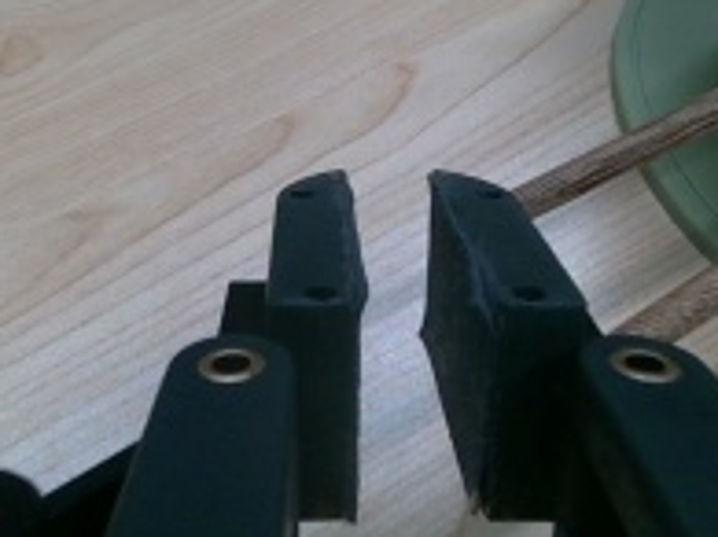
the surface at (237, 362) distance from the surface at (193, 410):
0.01 m
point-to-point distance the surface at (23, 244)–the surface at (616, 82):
0.14 m
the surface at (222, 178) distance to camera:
0.17 m
